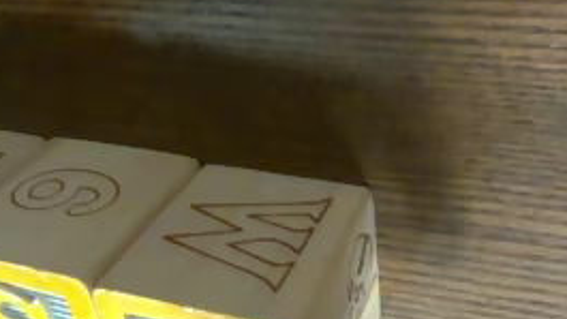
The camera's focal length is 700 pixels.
Point (467,135) has a depth from the camera of 9.6 centimetres.
The camera is separated from point (437,11) by 8.8 centimetres.
Point (392,195) and point (467,135) sit about 1.7 centimetres from each other.
The distance from the camera to point (392,195) comes out to 10.7 centimetres.
